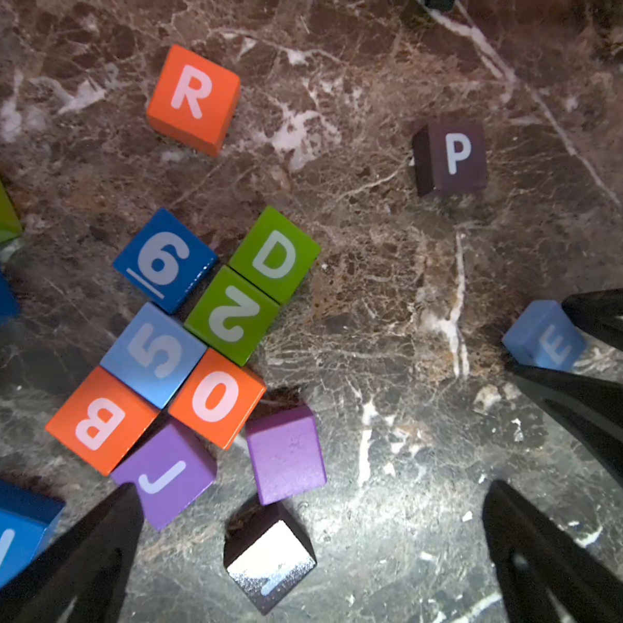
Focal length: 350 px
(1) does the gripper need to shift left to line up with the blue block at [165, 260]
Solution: yes
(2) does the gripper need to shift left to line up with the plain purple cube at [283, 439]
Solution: yes
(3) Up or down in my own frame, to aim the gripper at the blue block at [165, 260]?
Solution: up
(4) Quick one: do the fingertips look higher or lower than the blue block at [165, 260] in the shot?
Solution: lower
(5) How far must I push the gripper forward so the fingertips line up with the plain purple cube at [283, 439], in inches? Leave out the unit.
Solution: 1.9
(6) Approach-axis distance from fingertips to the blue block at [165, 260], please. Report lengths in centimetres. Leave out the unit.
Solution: 7.1
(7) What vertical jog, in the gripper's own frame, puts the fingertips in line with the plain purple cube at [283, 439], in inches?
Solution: 1.2 down
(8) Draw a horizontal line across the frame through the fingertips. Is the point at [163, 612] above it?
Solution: no
